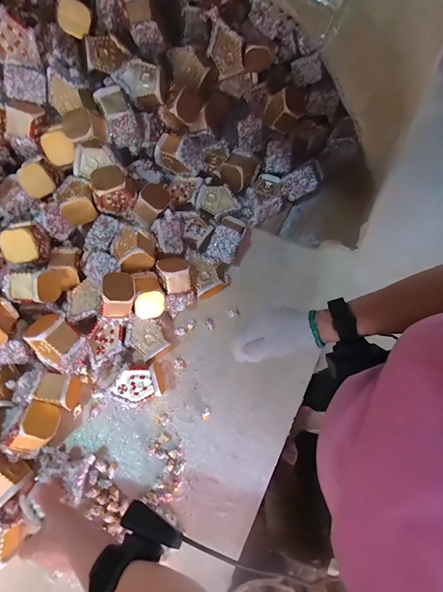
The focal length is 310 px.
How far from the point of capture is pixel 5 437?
0.455 meters

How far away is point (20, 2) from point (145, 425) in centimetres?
81.0

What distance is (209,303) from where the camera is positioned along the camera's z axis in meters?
0.569

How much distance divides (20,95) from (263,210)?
472mm

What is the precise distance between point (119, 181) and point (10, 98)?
245 millimetres

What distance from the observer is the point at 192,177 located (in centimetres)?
60.3

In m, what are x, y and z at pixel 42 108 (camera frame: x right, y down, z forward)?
(-0.321, -0.335, 0.547)

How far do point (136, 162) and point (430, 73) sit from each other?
1.619 ft

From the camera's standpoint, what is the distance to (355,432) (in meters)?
0.333

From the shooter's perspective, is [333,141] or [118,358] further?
[333,141]

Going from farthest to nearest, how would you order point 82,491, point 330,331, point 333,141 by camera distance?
point 333,141 > point 82,491 > point 330,331

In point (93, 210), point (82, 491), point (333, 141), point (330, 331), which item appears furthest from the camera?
point (333, 141)

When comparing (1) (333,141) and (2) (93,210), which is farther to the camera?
(1) (333,141)

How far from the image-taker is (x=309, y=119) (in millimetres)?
687

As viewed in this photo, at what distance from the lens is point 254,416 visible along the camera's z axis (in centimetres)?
51.5

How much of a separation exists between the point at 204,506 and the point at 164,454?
3.93 inches

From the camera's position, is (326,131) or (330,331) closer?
(330,331)

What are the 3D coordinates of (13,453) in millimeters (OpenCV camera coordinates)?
(-295, 223, 434)

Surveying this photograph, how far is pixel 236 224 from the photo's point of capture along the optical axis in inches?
22.81

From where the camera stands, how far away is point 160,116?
0.592 metres

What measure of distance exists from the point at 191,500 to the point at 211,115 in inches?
30.34

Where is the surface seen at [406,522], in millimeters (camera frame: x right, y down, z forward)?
(129, 157, 213)

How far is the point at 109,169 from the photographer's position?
48.7 centimetres
